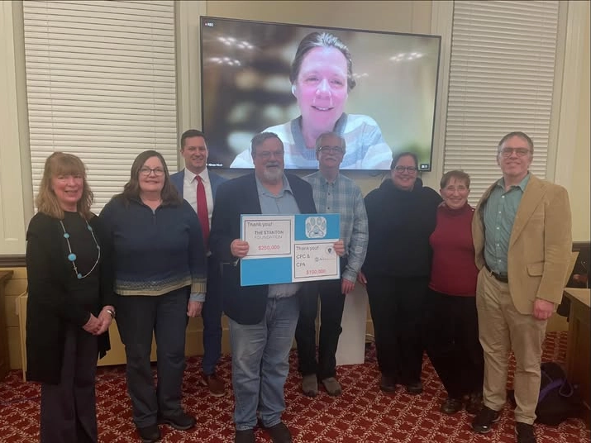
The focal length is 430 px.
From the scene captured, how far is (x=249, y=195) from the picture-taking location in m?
2.15

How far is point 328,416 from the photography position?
2.65 metres

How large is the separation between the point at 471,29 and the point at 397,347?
285cm

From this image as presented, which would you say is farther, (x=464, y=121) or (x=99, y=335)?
(x=464, y=121)

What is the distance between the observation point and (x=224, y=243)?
7.04 ft

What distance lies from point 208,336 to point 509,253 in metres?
1.95

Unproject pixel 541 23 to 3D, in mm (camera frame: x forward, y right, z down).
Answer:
(3922, 2261, -1817)

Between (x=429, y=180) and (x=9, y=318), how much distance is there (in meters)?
3.64

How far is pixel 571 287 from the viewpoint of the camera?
11.6ft

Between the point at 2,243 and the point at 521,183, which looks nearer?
the point at 521,183

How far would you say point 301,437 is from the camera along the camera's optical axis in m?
2.42

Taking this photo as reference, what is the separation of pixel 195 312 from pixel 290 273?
59 centimetres

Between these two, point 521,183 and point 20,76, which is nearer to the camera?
point 521,183

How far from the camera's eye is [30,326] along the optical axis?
6.20 ft

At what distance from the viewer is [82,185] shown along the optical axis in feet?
6.53

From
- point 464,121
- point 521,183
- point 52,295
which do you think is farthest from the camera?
point 464,121

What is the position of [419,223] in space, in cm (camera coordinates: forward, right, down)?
(277, 80, 1)

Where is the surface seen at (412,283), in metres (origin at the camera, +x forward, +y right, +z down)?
(2.81, 0.77, 0.41)

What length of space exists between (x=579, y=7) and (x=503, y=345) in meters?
3.38

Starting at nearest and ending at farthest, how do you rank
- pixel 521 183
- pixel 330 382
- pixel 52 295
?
pixel 52 295 → pixel 521 183 → pixel 330 382

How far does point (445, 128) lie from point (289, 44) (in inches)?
63.1

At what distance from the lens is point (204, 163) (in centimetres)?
282

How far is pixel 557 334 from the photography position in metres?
4.09
